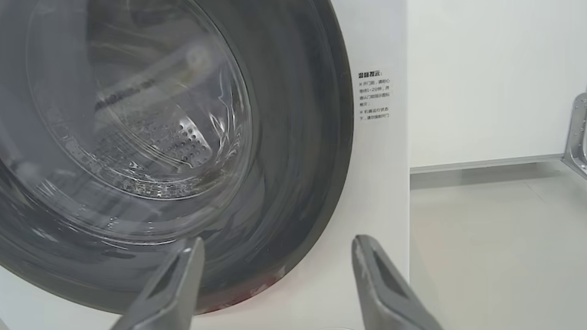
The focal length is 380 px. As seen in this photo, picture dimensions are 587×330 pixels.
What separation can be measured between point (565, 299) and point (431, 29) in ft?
2.18

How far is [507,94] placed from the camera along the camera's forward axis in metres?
1.01

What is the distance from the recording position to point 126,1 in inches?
15.40

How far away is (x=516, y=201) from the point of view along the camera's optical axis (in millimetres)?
1053

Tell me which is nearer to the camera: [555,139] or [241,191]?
[241,191]

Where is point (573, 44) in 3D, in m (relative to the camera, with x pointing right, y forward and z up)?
(0.675, 0.969, 0.289)

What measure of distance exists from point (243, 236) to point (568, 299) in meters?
0.66

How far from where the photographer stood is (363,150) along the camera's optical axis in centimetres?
41.7

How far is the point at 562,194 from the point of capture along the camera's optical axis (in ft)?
3.41

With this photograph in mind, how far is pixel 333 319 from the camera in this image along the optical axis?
0.51 m

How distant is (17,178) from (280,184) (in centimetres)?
32.5

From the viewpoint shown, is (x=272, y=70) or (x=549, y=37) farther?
(x=549, y=37)

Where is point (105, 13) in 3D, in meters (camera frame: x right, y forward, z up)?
(-0.184, 0.401, 0.146)

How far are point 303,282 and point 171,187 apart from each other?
20.8cm

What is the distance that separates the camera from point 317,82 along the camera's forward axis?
37.5cm

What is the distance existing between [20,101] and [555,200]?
46.46 inches

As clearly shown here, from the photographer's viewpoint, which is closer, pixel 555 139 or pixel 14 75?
pixel 14 75

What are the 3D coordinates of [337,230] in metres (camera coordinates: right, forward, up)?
(0.053, 0.455, -0.079)

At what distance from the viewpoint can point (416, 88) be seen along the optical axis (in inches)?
40.20

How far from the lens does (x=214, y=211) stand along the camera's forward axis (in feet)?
1.47

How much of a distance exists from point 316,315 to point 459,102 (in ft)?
2.46
